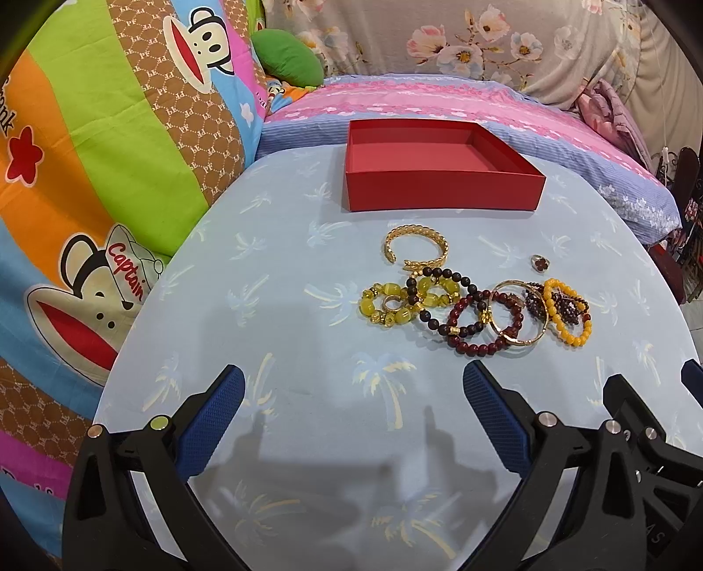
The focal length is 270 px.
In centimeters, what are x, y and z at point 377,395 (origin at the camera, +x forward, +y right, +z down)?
(16.1, 1.6, 7.0)

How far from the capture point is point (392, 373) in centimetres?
17.0

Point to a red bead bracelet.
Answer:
[492, 350]

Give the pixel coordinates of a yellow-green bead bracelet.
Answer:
(387, 308)

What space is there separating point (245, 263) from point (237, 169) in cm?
26.2

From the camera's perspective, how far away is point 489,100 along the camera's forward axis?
693mm

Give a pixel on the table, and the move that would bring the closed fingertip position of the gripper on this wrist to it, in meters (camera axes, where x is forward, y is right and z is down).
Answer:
(273, 334), offset (0.067, -0.060, 0.003)

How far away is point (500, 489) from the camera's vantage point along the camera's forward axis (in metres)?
0.11

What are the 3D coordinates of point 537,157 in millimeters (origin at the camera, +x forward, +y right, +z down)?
(432, 400, -276)

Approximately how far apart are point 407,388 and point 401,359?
0.02 metres

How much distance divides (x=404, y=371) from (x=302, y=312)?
3.58 inches

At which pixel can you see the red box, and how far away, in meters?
[444, 193], 0.272 meters

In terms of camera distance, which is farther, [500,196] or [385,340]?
[500,196]

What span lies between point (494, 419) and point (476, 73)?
55.02 inches

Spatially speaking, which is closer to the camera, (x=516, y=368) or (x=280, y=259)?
(x=516, y=368)

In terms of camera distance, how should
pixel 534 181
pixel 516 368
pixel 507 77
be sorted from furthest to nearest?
pixel 507 77 > pixel 534 181 > pixel 516 368

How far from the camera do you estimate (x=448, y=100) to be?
24.14 inches

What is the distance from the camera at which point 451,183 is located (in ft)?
0.86

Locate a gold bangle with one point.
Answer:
(521,314)

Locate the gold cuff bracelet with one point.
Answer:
(416, 251)

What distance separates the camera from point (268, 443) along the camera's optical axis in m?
0.14

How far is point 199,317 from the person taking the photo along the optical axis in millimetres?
213

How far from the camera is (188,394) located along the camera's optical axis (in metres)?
0.17
